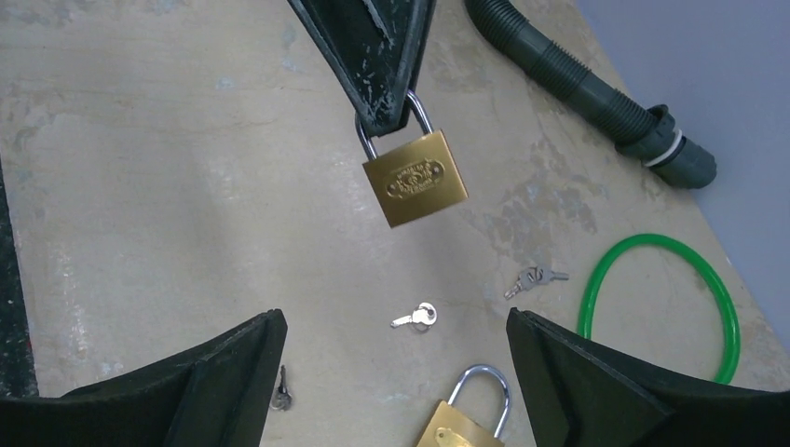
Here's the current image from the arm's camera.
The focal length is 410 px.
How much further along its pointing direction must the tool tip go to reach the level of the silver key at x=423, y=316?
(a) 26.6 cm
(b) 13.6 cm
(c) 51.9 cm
b
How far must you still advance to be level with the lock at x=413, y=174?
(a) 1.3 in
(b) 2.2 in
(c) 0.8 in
b
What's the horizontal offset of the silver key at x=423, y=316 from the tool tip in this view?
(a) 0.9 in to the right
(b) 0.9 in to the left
a
